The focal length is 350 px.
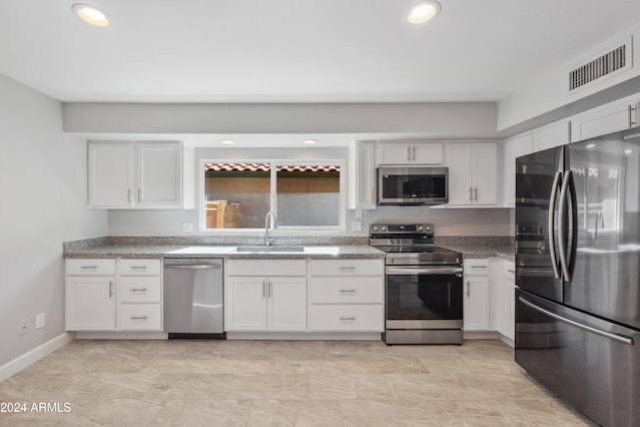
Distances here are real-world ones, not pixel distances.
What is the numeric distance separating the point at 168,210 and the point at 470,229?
136 inches

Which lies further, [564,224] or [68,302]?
[68,302]

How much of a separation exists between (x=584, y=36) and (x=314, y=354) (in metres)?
2.99

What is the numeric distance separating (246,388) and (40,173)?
250 centimetres

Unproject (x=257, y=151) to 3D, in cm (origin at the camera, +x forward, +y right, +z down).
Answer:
(407, -72, -71)

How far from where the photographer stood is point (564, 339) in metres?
2.17

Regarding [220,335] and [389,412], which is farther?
[220,335]

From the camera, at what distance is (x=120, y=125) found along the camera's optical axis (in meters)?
3.32

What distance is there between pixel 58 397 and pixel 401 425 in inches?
89.9

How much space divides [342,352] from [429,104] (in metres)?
2.43

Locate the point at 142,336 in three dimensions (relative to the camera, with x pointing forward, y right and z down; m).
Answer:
(3.45, -1.74, 1.21)

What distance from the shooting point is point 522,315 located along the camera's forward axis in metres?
2.61

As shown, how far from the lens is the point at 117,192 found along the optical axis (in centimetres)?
363

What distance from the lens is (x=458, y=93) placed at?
3096 mm

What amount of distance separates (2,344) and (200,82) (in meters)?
2.47

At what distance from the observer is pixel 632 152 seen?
173 cm

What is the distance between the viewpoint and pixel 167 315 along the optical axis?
11.1ft

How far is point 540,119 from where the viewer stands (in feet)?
9.56

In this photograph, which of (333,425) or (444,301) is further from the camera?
(444,301)

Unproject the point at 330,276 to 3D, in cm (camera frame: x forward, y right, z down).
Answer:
(337, 10, 60)

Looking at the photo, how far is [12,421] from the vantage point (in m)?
2.12

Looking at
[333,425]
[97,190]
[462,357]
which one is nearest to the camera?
[333,425]

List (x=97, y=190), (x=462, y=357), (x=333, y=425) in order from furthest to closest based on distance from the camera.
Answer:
(x=97, y=190) → (x=462, y=357) → (x=333, y=425)
